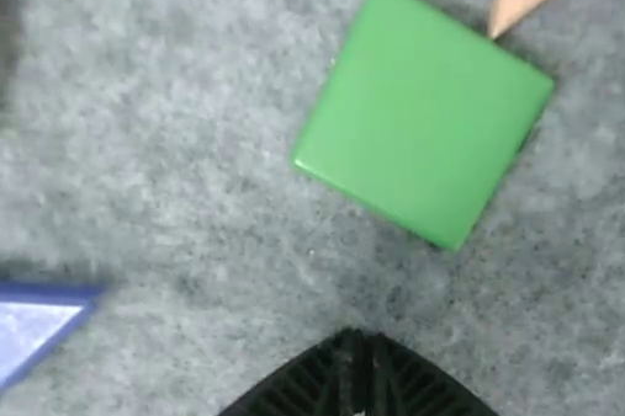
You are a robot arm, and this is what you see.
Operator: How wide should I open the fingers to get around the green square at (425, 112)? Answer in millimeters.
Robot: I'd put it at 34 mm.
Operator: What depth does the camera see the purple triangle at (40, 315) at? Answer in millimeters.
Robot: 101 mm, roughly.
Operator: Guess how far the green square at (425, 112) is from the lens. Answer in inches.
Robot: Depth: 3.8 in.
